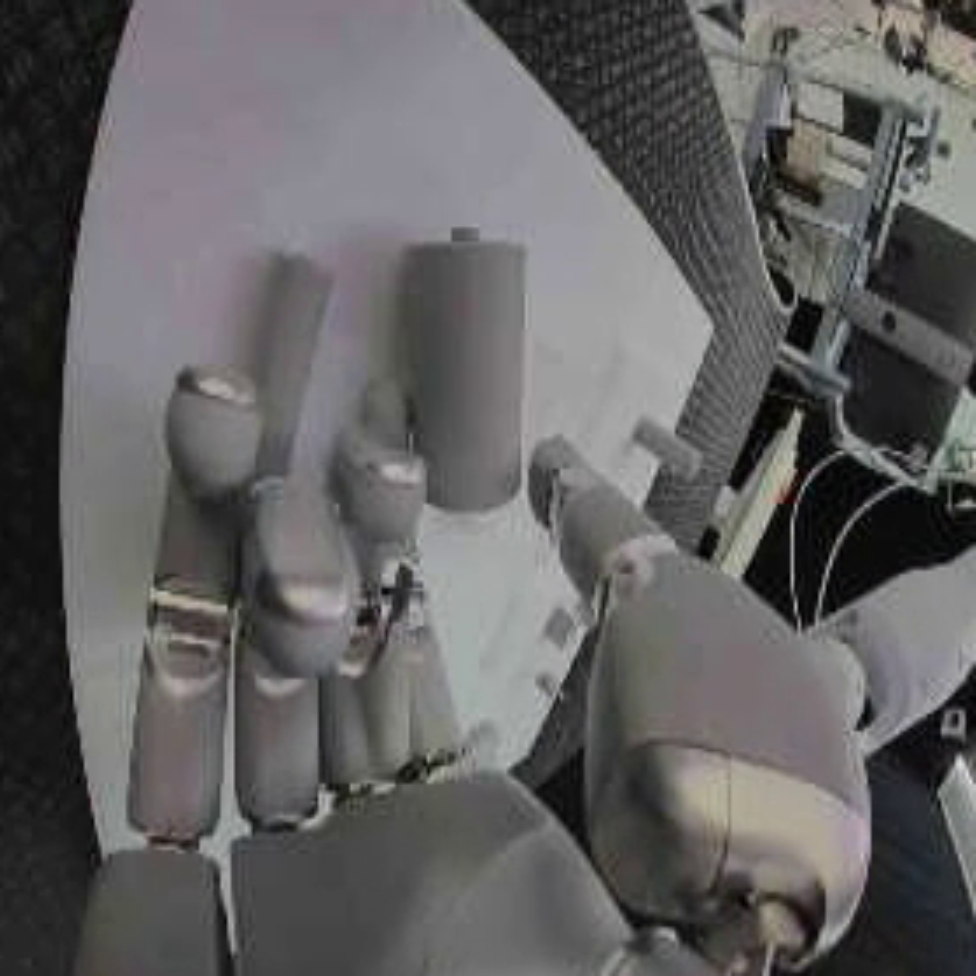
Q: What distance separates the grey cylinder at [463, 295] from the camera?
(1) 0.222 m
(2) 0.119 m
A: (2) 0.119 m
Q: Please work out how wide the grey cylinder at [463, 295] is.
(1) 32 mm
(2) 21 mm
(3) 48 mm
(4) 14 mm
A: (1) 32 mm
